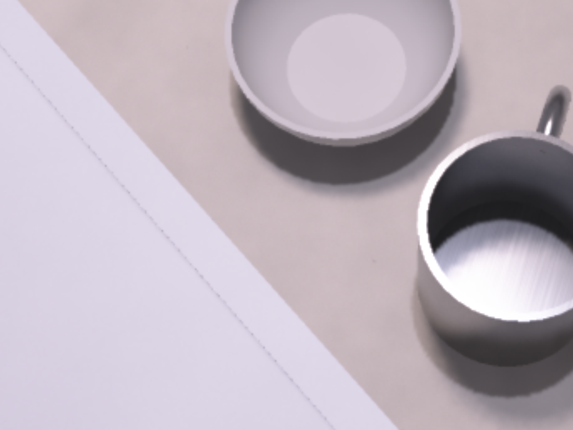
1. Give me the range from the camera to the bowl at pixel <343, 34>. (Unit: centimetres) Digits only.
64.2
2. Give me the range from the camera to the surface at <467, 412>. (Unit: centimetres) Digits only.
58.1
3. Give me the range from the camera to the mug at pixel <515, 242>. (Unit: centimetres) Digits only.
60.0
4. Give me the range from the camera to the surface at <515, 195>. (Unit: centimetres) Digits only.
60.0
5. Give me the range from the camera to the surface at <572, 274>. (Unit: centimetres) Digits only.
59.3
6. Give me the range from the camera to the surface at <373, 64>. (Unit: centimetres) Digits only.
63.6
7. Looking at this photo, what's the depth of the surface at <115, 420>? (Unit: centimetres) Digits only.
25.1
8. Can you measure the surface at <373, 64> to the bowl at pixel <343, 34>? (Unit: centimetres) Digits only.
2.2
